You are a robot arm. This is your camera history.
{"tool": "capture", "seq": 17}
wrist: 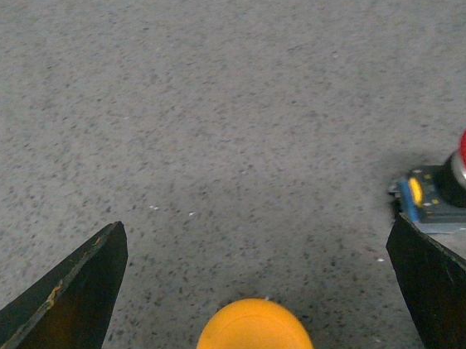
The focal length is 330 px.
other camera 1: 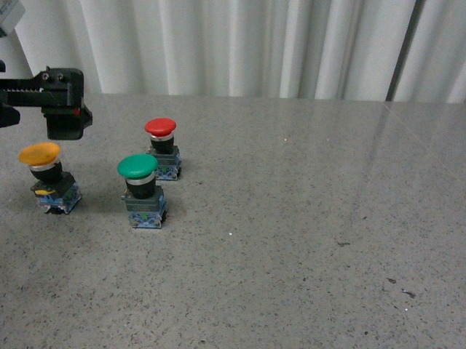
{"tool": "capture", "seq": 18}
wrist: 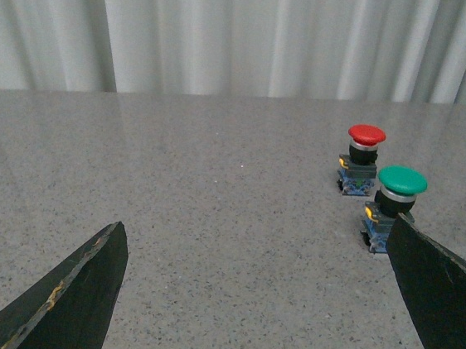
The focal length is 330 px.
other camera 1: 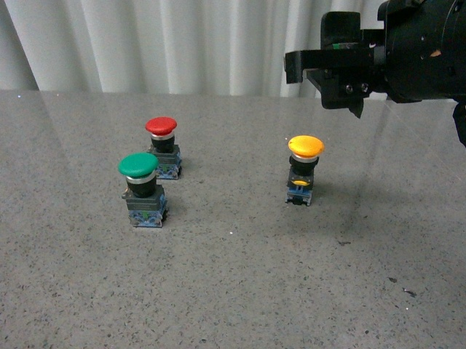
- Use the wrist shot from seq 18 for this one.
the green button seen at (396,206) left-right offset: 5.3 inches to the right.
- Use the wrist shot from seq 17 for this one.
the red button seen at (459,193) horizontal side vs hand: Right.
